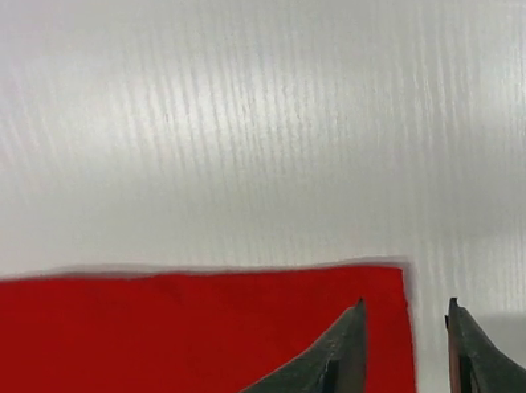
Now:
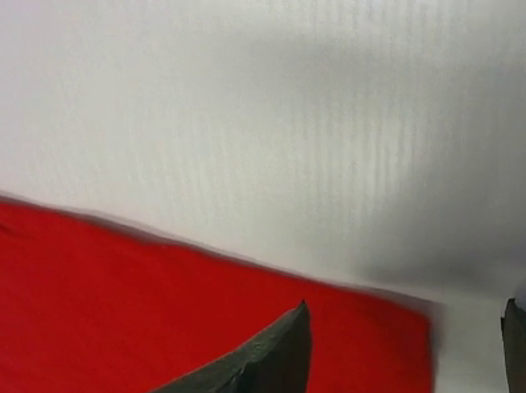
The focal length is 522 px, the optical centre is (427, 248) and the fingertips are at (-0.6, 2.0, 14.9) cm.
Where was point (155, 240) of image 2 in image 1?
[145, 276]
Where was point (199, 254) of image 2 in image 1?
[191, 275]
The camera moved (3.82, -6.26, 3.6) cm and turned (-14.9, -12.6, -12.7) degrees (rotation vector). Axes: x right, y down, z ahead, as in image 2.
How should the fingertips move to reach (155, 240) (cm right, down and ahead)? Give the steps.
Match in image 1: (145, 276)
Lens distortion: small
Without the rotation = (145, 276) rotated by (14.9, 12.6, 12.7) degrees = (288, 95)
Parallax in y = 95 - 240 = -145 px
Pixels from centre = 95 - 248 = -153 px
Depth = (focal length · move down - pixels from centre · move ahead) / parallax = (522 · (-6.26) - (-153) · 3.6) / (-145) = (-3267.72 - (-550.8)) / (-145) = -2716.92 / (-145) = 18.7 cm
Right of the camera = (x - centre x) · depth / focal length = (155 - 427) · 18.7 / 522 = -9.7 cm
Down from the camera = (y - centre y) · depth / focal length = (240 - 248) · 18.7 / 522 = -0.3 cm
From the fingertips = (right, down, depth) - fingertips = (-9.7, -0.3, 18.7) - (-0.6, 2.0, 14.9) = (-9.1, -2.3, 3.8) cm
Between the fingers? no
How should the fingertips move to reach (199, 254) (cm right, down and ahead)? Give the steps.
Match in image 1: (191, 275)
Lens distortion: small
Without the rotation = (191, 275) rotated by (14.9, 12.6, 12.7) degrees = (328, 102)
Parallax in y = 102 - 254 = -152 px
Pixels from centre = 102 - 248 = -146 px
Depth = (focal length · move down - pixels from centre · move ahead) / parallax = (522 · (-6.26) - (-146) · 3.6) / (-152) = (-3267.72 - (-525.6)) / (-152) = -2742.12 / (-152) = 18.0 cm
Right of the camera = (x - centre x) · depth / focal length = (199 - 427) · 18.0 / 522 = -7.9 cm
Down from the camera = (y - centre y) · depth / focal length = (254 - 248) · 18.0 / 522 = 0.2 cm
From the fingertips = (right, down, depth) - fingertips = (-7.9, 0.2, 18.0) - (-0.6, 2.0, 14.9) = (-7.3, -1.8, 3.1) cm
Between the fingers? no
